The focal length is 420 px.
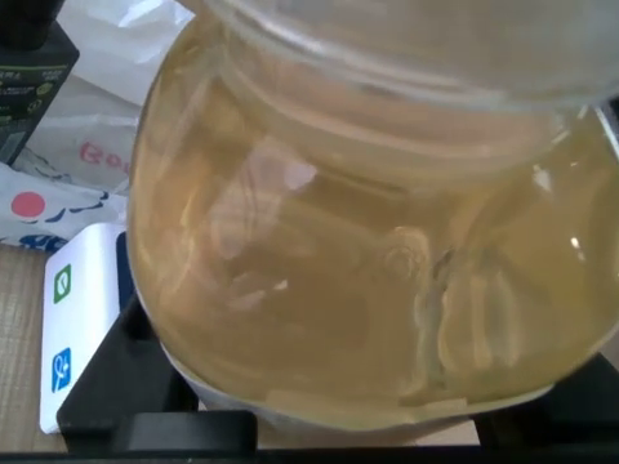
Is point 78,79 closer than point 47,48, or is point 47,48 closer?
point 47,48

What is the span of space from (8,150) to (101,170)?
82 mm

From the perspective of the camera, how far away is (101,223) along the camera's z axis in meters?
0.223

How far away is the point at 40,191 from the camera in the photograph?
0.647ft

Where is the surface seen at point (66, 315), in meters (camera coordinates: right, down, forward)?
(-0.123, 0.042, 0.204)

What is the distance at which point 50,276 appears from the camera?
0.740 ft

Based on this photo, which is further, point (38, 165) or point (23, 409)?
point (38, 165)

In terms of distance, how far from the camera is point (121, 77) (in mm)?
345

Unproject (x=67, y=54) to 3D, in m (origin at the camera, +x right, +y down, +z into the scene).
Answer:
(-0.120, -0.088, 0.199)

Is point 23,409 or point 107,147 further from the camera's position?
point 107,147

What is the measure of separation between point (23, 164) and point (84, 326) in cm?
13.1

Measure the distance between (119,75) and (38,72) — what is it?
163mm

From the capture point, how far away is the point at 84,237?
216mm

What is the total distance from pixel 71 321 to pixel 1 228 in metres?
0.062

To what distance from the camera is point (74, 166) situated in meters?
0.290

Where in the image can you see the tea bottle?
[388, 245]

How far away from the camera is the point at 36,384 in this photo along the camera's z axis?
210mm

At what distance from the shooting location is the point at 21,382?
0.205 m
